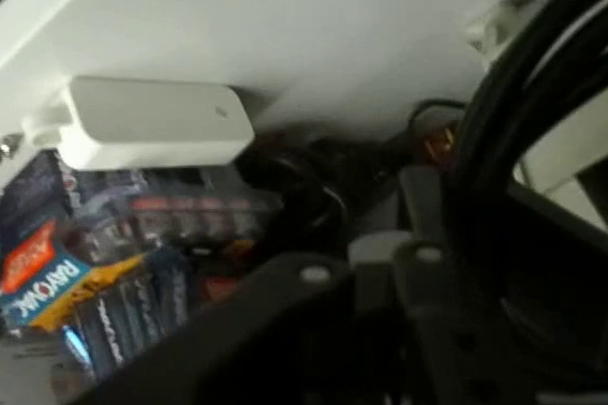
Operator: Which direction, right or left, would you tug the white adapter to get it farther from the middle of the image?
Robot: Left
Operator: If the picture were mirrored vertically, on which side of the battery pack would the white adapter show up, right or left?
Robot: Right
